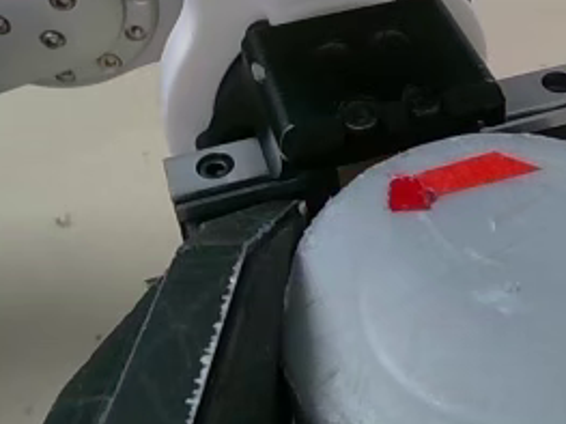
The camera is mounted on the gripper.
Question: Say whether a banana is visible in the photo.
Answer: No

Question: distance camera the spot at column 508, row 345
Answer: 80mm

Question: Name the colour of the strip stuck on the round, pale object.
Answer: Red

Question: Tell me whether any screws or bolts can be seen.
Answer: Yes

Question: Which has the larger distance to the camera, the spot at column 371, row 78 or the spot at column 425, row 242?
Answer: The spot at column 371, row 78

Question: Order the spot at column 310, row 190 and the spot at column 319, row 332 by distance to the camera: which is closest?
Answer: The spot at column 319, row 332

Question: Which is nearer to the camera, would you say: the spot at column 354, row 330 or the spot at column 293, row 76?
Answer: The spot at column 354, row 330

